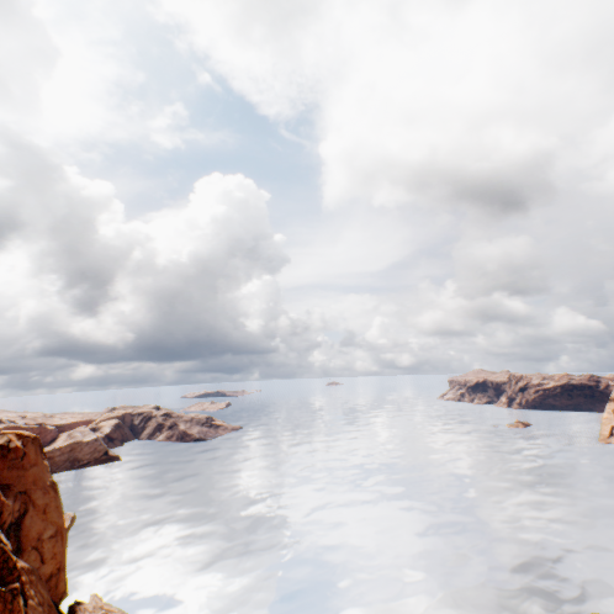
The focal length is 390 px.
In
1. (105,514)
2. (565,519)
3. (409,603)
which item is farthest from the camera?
(105,514)

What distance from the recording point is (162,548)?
205 feet

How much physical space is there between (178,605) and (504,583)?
3732cm

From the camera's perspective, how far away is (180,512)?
76.6 metres

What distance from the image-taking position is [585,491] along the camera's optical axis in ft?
237

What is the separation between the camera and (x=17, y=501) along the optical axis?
152 feet

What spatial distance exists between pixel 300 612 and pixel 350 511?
28128 millimetres

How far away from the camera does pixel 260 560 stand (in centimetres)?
5650

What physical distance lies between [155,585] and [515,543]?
157 ft

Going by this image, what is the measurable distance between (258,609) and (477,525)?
1404 inches

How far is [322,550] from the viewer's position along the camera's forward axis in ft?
190

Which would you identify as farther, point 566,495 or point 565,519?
point 566,495

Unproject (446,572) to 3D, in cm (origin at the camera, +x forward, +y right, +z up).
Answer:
(4963, 1765, -3265)

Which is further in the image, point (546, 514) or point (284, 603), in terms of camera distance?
point (546, 514)

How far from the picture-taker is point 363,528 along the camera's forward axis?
63964mm

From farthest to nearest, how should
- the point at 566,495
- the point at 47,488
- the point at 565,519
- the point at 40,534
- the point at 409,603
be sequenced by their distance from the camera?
the point at 566,495, the point at 565,519, the point at 47,488, the point at 40,534, the point at 409,603

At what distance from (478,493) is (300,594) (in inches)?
1703

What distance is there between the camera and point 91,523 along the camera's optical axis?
74344 mm

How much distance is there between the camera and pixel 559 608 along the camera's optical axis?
41225mm

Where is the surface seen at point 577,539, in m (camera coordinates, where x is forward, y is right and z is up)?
(55.00, 38.53, -32.72)

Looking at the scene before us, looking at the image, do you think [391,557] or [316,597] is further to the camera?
[391,557]

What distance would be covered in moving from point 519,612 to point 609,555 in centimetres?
1947

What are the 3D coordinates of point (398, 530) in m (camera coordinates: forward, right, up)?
(62.17, 14.66, -34.34)
